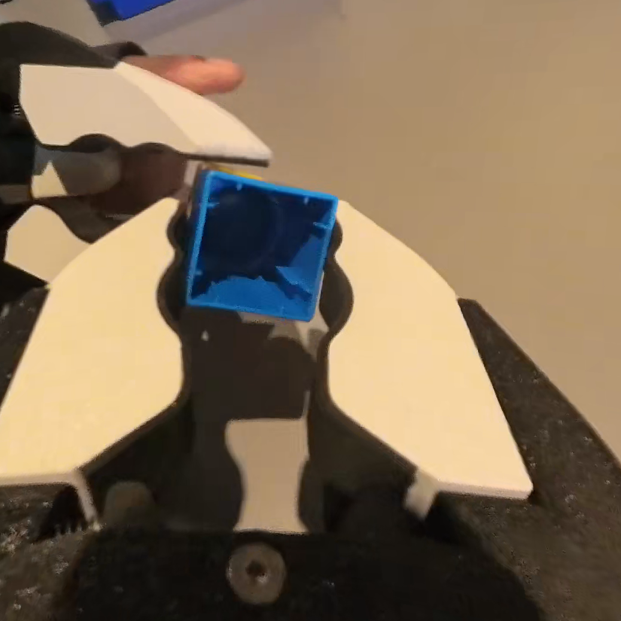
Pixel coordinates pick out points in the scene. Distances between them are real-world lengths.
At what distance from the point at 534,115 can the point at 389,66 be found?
0.359 feet

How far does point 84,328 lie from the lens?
0.260 feet

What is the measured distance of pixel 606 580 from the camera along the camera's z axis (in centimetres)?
6.1

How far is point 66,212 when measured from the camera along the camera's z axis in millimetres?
160

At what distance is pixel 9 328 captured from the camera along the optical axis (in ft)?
0.26

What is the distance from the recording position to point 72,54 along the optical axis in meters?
0.14

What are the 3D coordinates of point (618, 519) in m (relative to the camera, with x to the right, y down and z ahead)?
(0.036, 0.024, 0.066)

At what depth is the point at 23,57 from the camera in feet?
0.47

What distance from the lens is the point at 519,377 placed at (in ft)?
0.27

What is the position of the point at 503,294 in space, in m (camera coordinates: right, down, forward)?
(0.086, -0.010, 0.233)

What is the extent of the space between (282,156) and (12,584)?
0.932 feet

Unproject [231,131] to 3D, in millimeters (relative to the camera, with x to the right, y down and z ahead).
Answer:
(-24, -54, 137)

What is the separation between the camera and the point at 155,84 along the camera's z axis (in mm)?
136

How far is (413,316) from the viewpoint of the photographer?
0.293 ft
